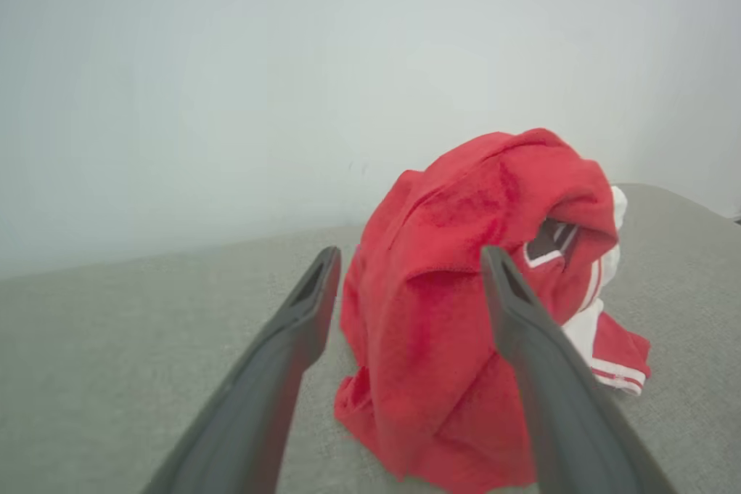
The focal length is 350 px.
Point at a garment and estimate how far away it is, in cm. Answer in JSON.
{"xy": [427, 402], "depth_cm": 15.1}
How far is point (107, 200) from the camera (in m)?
0.453
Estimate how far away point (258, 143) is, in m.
0.480
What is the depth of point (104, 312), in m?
0.250
